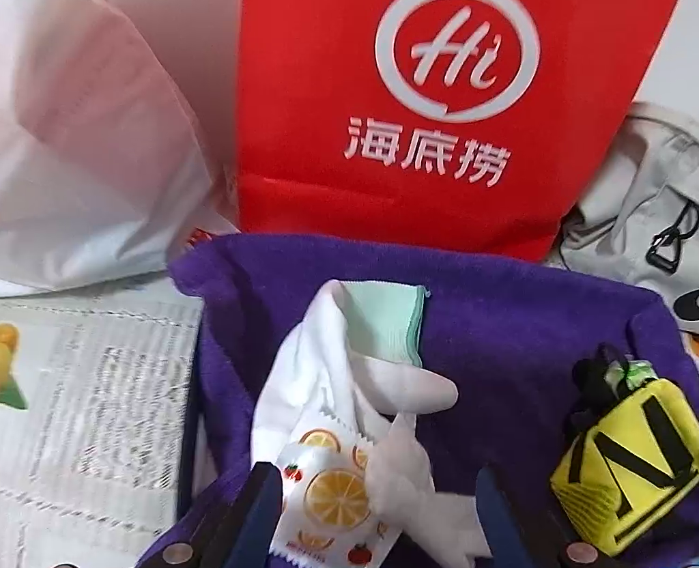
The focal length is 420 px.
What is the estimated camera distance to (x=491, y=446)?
207 millimetres

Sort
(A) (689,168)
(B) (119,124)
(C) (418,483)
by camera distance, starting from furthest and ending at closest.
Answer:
(A) (689,168) → (B) (119,124) → (C) (418,483)

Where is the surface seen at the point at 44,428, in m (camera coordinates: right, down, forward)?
(-0.169, 0.068, 0.175)

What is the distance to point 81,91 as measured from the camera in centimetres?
15.0

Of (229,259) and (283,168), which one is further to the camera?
(283,168)

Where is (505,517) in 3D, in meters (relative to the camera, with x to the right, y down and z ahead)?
(0.035, 0.052, 0.079)

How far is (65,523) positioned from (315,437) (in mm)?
138

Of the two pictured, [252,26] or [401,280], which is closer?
[252,26]

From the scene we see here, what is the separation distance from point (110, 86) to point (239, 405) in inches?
6.79

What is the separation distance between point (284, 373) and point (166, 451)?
7.3 cm

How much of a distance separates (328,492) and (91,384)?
148mm

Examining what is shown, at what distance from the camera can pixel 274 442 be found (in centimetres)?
17.3

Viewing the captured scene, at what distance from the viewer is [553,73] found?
0.192 m

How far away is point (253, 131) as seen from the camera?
0.235 m

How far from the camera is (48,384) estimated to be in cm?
19.2

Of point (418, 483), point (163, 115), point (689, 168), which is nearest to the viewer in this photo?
point (418, 483)

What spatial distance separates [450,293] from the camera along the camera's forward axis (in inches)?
10.46

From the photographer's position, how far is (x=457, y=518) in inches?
6.04

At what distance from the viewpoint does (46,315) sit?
0.726 ft

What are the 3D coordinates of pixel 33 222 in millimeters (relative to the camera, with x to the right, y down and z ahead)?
(-163, -41, 171)

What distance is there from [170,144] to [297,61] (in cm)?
8.5

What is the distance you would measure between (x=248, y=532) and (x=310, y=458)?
0.076 m
